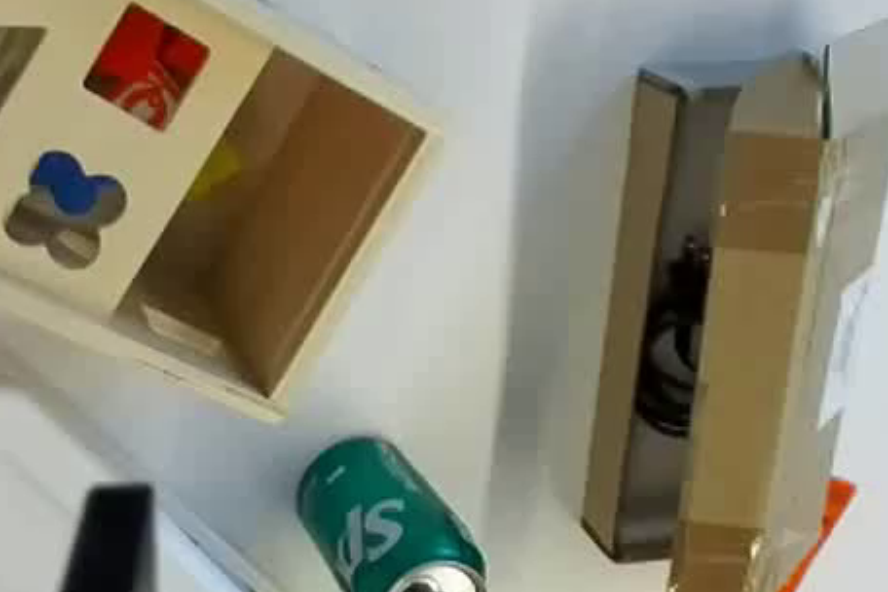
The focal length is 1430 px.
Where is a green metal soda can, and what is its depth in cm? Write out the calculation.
Pixel: (400, 550)
Edge pixels: (338, 579), (453, 513)
Apparent span = √((453 - 338)² + (579 - 513)²) = 133 px
True span ≈ 6.2 cm
Distance = focal length × true span / apparent span = 1430 × 6.2 / 133 = 66.7 cm
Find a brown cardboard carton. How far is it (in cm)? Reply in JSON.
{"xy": [764, 141], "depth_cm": 62.0}
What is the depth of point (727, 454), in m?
0.683
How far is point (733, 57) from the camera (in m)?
0.717
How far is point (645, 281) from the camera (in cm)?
72.0
